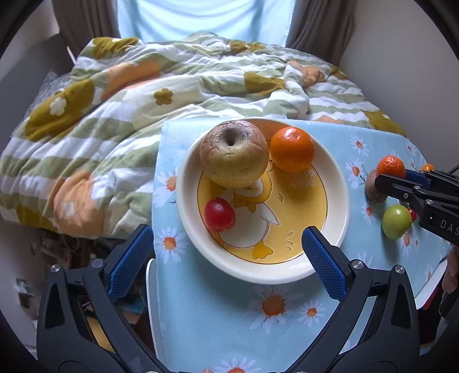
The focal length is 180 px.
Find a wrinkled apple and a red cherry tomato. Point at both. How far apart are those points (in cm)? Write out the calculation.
Wrinkled apple: at (234, 153), depth ~ 15.6 cm
Red cherry tomato: at (219, 214), depth ~ 16.4 cm
Difference in the image plane ~ 5.8 cm
Depth difference = 16.4 - 15.6 = 0.8 cm
Straight-line distance = sqrt(difference in the image plane**2 + depth difference**2) = sqrt(5.8**2 + 0.8**2) = 5.9 cm
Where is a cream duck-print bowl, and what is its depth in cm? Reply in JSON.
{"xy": [186, 207], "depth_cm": 16.5}
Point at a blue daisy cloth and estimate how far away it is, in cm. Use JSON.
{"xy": [229, 316], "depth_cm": 13.8}
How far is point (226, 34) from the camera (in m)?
1.029
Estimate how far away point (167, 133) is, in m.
0.248
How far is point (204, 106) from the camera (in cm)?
54.7
